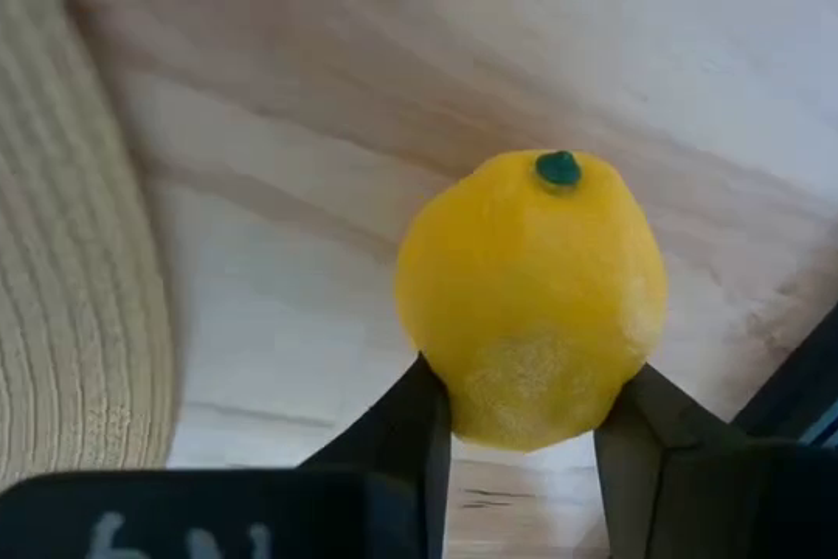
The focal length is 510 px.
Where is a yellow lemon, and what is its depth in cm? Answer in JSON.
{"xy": [529, 295], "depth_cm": 7.7}
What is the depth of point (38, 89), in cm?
8.9
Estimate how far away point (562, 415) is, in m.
0.087
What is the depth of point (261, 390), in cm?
13.4
